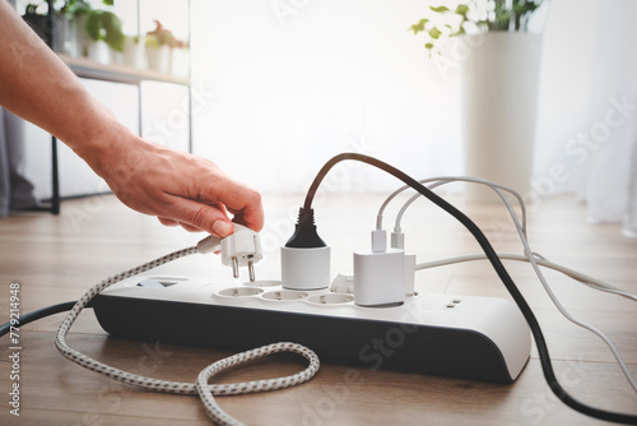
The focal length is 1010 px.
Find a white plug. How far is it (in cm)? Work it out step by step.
Location: (236, 249)
Opposite edges: (199, 241), (263, 255)
Size in pixels = √((263 - 199)² + (255 - 241)²) = 66 px
True size ≈ 5.3 cm
Distance from the camera = focal length × true size / size in pixels = 1010 × 5.3 / 66 = 81.1 cm
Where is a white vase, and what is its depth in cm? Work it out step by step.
Location: (500, 109)
Opposite edges: (494, 199), (505, 32)
Size in pixels = √((505 - 494)² + (199 - 32)²) = 167 px
True size ≈ 38.7 cm
Distance from the camera = focal length × true size / size in pixels = 1010 × 38.7 / 167 = 234.1 cm
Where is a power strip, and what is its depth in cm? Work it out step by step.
Location: (325, 325)
Opposite edges: (92, 302), (528, 345)
Size in pixels = √((528 - 92)² + (345 - 302)²) = 438 px
True size ≈ 34.0 cm
Distance from the camera = focal length × true size / size in pixels = 1010 × 34.0 / 438 = 78.4 cm
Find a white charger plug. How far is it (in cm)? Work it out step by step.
Location: (380, 274)
Opposite edges: (379, 306), (381, 230)
Size in pixels = √((381 - 379)² + (306 - 230)²) = 76 px
True size ≈ 5.9 cm
Distance from the camera = focal length × true size / size in pixels = 1010 × 5.9 / 76 = 78.4 cm
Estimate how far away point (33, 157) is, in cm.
251.9
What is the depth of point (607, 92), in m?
2.088
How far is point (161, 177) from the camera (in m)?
0.814
